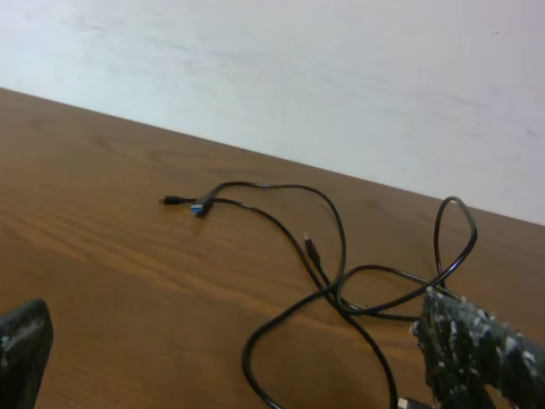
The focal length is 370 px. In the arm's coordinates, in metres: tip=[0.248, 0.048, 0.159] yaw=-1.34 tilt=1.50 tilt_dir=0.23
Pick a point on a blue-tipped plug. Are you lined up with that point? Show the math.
Blue-tipped plug: pixel (200, 209)
Going straight down, the gripper lands: below the image
Error right in the image: about -0.016 m
Error up in the image: about 0.308 m
Image right, in the arm's axes = (cos(yaw), sin(yaw)) = (cos(-1.34), sin(-1.34)) = (0.229, -0.973)
Image up, in the arm's axes = (-sin(yaw), cos(yaw)) = (0.973, 0.229)
Move = error right * image right + error up * image up = -0.016 * (0.229, -0.973) + 0.308 * (0.973, 0.229) = (0.296, 0.086) m
Goal = tip + move = (0.248, 0.048) + (0.296, 0.086) = (0.544, 0.134) m
Length of the move = sqrt(0.296^2 + 0.086^2) = 0.308 m
Lined up (within 0.02 m)? 0.308 >= 0.02, so no
